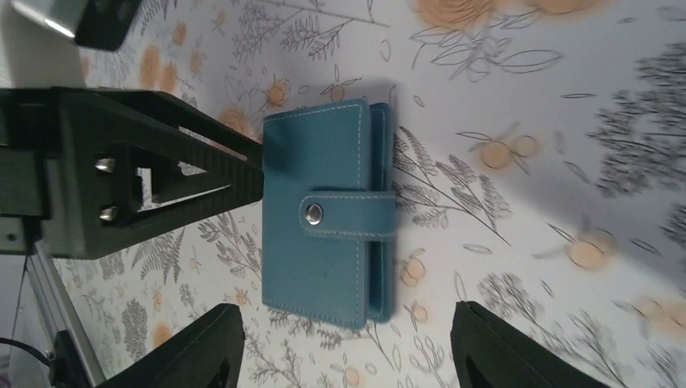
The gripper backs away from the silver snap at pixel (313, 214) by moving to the right.
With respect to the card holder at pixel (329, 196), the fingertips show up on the right side of the frame.
